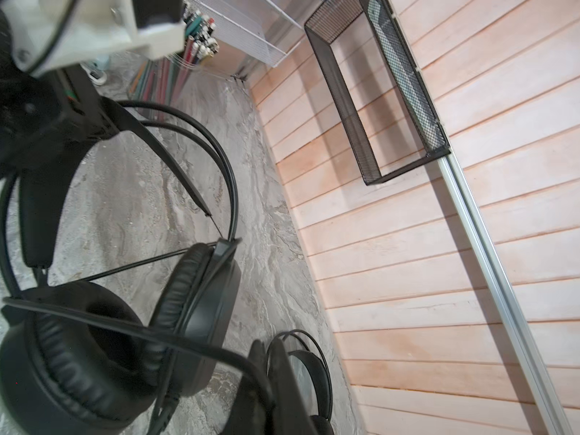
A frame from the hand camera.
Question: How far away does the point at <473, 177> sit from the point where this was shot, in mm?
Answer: About 507 millimetres.

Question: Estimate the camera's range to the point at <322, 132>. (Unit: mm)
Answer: 656 millimetres from the camera.

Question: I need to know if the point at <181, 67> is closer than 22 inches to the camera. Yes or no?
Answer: yes

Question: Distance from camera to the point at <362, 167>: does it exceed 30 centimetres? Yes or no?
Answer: yes

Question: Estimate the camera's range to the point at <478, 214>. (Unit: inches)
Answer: Maybe 19 inches.

